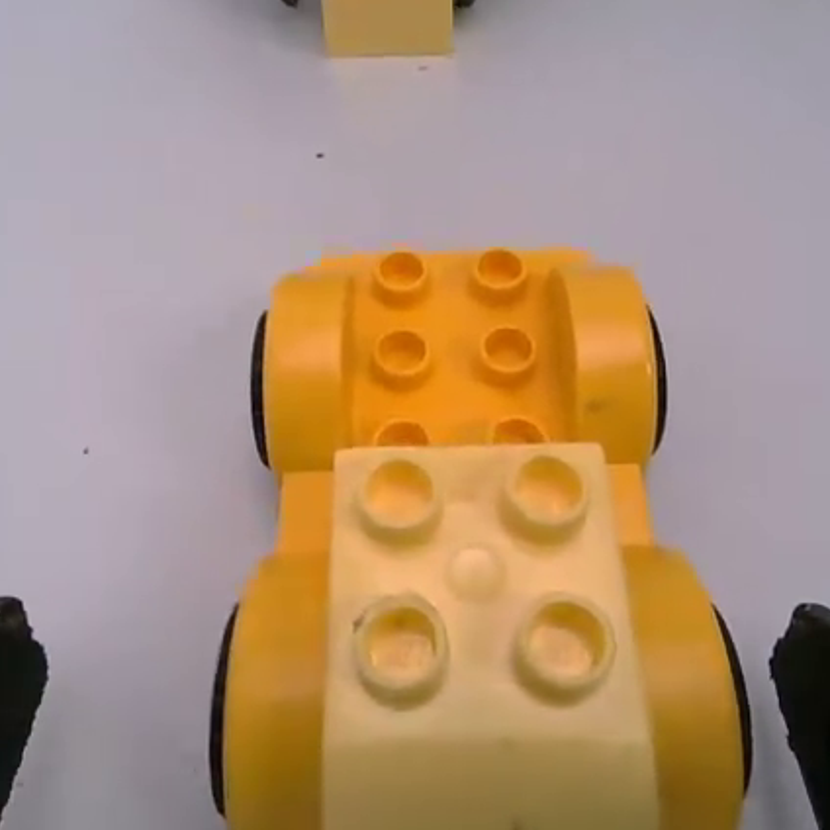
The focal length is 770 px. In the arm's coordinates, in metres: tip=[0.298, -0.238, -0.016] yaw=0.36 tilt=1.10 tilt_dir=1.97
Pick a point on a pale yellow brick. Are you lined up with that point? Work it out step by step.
Pale yellow brick: pixel (484, 731)
Spot straight below the gripper: (404, 644)
Gap right in the picture ≈ 0.010 m
Gap up in the picture ≈ -0.014 m
Picture right, in the arm's axes = (cos(yaw), sin(yaw)) = (cos(0.36), sin(0.36)) = (0.936, 0.352)
Picture up, in the arm's axes = (-sin(yaw), cos(yaw)) = (-0.352, 0.936)
Move = gap right · picture right + gap up · picture up = 0.010 · (0.936, 0.352) + (-0.014) · (-0.352, 0.936) = (0.014, -0.010) m
Target = tip + move = (0.298, -0.238) + (0.014, -0.010) = (0.312, -0.248) m
Distance to move = √(0.014² + (-0.010)²) = 0.017 m
Lined up (within 0.02 m)? 0.017 < 0.02, so yes
